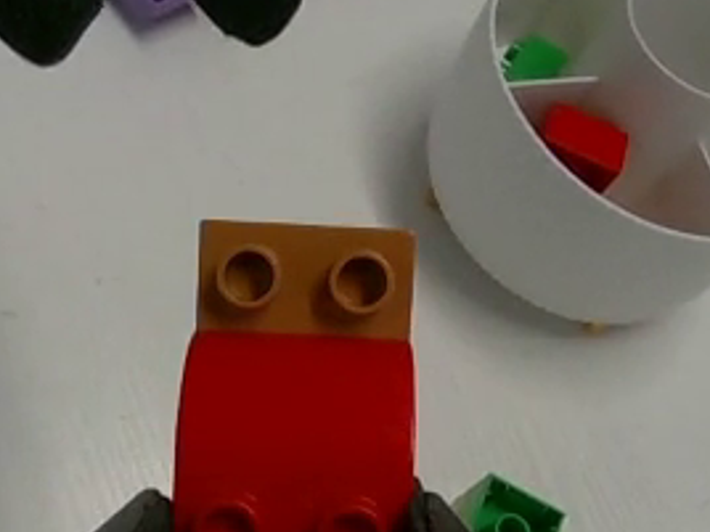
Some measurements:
To set a cup down as far from the green-on-lime brick at column 512, row 525 as possible, which side of the image should it go on, right or left?
left
To make space for a caption beside the green brick at column 531, row 56, away from the orange brick at column 271, row 279, should the image be padded on the right or left edge?
right
To grab the orange brick at column 271, row 279 from the side while staying clear of the green brick at column 531, row 56, approach from its right or left side, camera's view?
left
To get the green brick at column 531, row 56 sharp after focusing on the orange brick at column 271, row 279, would the focus have to move farther out?
yes
Suppose the gripper picks items starting from the bottom of the frame and working up. Which of the green brick at column 531, row 56 or the orange brick at column 271, row 279 does it pick first?
the orange brick
Would the orange brick at column 271, row 279 lead if the green-on-lime brick at column 512, row 525 and the orange brick at column 271, row 279 got reeled in toward the camera together?
yes
